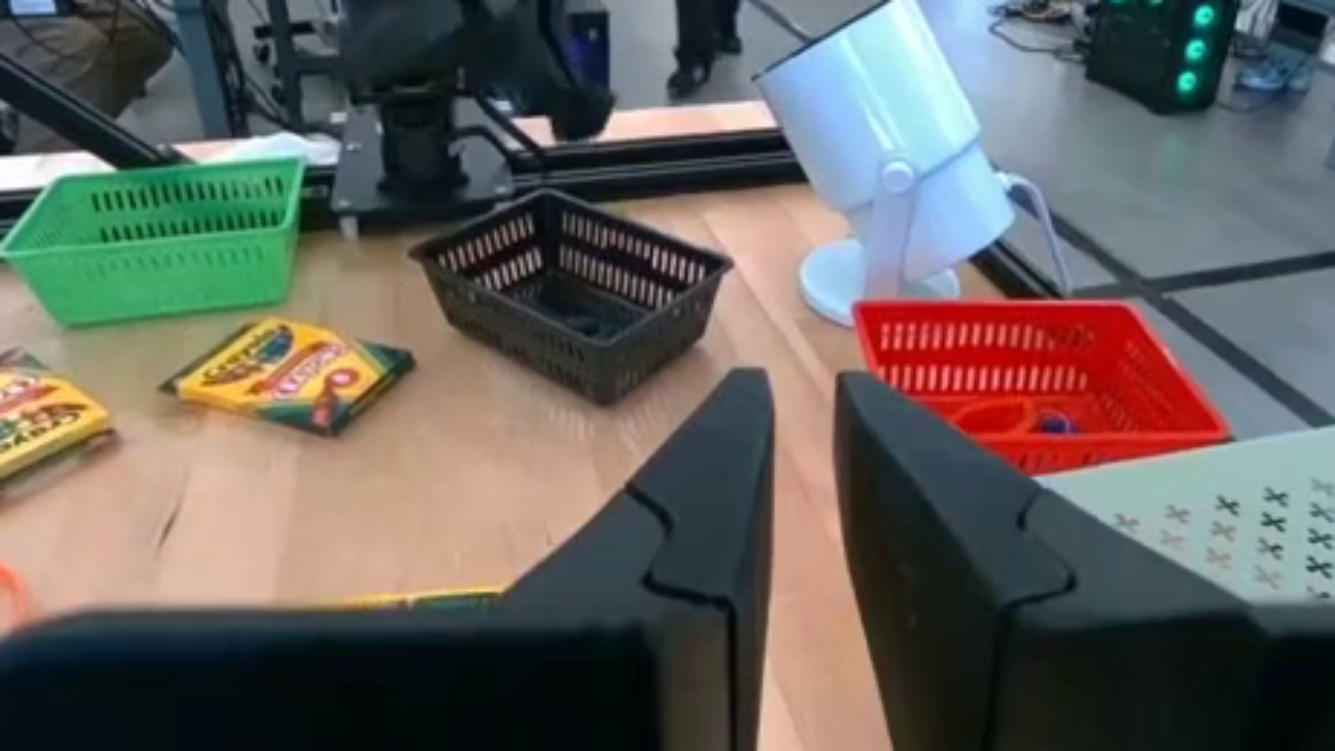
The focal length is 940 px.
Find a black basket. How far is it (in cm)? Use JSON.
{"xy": [570, 287], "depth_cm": 60.3}
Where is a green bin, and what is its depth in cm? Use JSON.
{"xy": [212, 241], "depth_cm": 54.3}
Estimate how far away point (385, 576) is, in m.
0.397
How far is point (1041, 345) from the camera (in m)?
0.506
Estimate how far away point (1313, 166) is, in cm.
302.3
